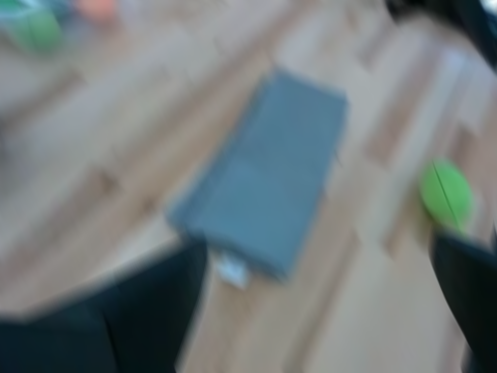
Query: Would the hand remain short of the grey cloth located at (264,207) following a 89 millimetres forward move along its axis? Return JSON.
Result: {"answer": true}
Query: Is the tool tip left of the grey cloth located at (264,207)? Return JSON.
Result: {"answer": false}
